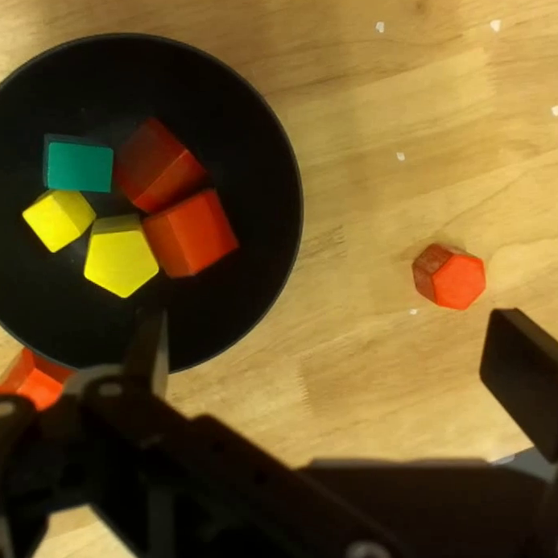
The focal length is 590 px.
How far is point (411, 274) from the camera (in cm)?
39.5
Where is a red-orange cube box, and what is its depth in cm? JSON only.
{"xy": [35, 377], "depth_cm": 34.2}
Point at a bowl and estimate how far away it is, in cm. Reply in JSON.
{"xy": [113, 79], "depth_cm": 31.3}
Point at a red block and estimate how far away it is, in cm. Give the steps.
Location: (188, 232)
Edges: (154, 254), (226, 219)
Size in pixels = √((226 − 154)² + (254 − 219)²) = 80 px
True size ≈ 4.5 cm
Distance from the camera = focal length × true size ÷ size in pixels = 590 × 4.5 ÷ 80 = 33.2 cm
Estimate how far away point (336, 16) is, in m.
0.337
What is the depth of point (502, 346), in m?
0.152
